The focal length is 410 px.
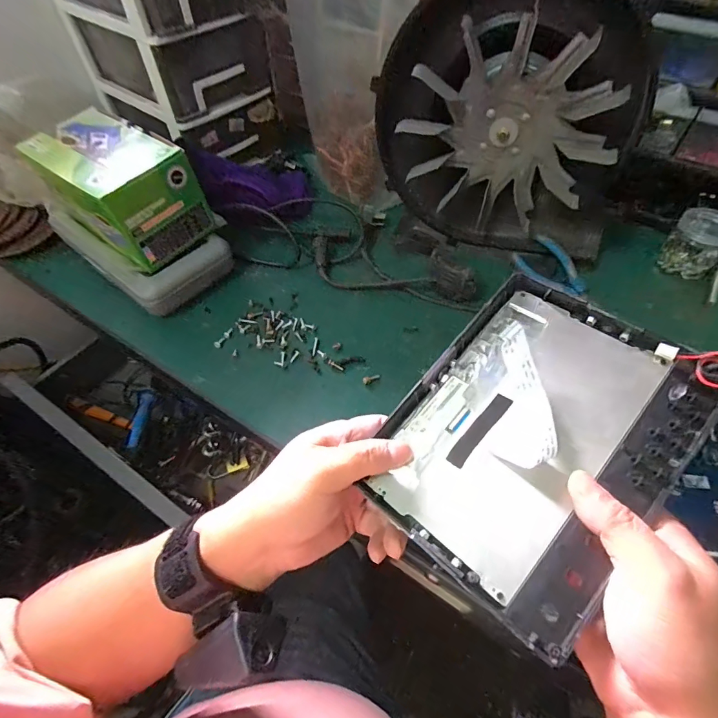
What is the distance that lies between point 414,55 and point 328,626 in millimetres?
673

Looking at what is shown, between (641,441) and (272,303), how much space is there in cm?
40.4

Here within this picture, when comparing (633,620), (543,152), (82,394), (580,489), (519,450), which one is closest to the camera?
(633,620)

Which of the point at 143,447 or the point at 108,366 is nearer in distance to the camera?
the point at 143,447

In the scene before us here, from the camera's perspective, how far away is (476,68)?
406 millimetres

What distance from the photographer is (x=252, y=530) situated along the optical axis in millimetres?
227

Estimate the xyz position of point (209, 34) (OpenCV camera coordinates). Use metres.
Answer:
(-0.186, -0.403, 0.524)

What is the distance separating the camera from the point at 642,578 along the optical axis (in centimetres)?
17.6

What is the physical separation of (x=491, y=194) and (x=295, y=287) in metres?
0.266

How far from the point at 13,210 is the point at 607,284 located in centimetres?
79.3

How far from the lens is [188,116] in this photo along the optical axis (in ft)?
1.880

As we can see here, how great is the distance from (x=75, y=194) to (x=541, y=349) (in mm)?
490

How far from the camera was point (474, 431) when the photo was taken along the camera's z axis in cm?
25.0

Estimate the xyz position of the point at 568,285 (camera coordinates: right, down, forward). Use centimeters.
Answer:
(24.9, -8.6, 48.5)

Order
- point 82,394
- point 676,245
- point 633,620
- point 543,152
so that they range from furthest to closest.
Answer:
point 82,394 > point 676,245 > point 543,152 > point 633,620

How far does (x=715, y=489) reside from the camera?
13.31 inches

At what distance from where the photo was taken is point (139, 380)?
67.4cm

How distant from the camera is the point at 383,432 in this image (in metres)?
0.258

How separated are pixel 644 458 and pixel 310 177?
602mm

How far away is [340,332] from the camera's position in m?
0.473

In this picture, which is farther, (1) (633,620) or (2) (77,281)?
(2) (77,281)

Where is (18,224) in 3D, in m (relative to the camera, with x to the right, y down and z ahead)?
(-0.459, -0.180, 0.564)

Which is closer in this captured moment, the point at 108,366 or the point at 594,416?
the point at 594,416
